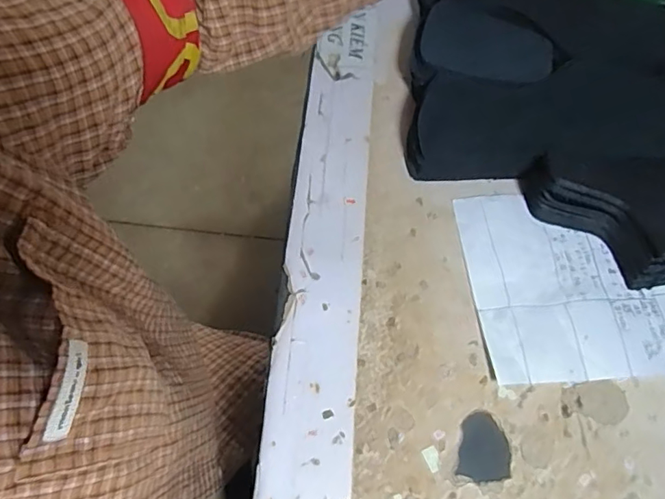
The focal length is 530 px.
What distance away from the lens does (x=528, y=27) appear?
1.459 feet

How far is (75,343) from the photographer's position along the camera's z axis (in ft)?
0.653

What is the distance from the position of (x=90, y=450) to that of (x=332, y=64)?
1.238ft

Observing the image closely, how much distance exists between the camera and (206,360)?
1.780 ft

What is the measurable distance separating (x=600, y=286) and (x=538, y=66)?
17.8 cm

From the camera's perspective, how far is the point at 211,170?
4.758 ft

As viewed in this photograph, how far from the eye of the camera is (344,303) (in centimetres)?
37.9

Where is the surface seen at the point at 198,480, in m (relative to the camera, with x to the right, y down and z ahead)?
(-0.095, 0.163, 0.368)

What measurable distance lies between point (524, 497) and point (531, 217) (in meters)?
0.201

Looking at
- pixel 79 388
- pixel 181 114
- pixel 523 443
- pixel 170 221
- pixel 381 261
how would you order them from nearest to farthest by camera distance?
pixel 79 388 → pixel 523 443 → pixel 381 261 → pixel 170 221 → pixel 181 114

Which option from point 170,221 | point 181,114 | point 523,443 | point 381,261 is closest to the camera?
point 523,443

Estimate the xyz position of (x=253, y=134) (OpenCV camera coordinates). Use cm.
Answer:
(-22.8, -33.1, 149.3)

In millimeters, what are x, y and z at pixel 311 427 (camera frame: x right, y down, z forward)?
(-14, 116, 344)

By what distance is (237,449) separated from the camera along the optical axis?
1.635 feet

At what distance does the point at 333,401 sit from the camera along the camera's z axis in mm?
353

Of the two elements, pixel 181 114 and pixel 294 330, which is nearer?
pixel 294 330

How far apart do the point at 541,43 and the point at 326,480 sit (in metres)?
0.374

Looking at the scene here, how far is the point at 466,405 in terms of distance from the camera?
1.176ft

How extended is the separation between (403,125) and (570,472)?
11.31 inches

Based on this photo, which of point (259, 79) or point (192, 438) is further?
point (259, 79)

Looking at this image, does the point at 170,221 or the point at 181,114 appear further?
the point at 181,114

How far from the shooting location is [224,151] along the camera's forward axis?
4.834 feet

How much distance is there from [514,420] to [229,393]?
279 mm
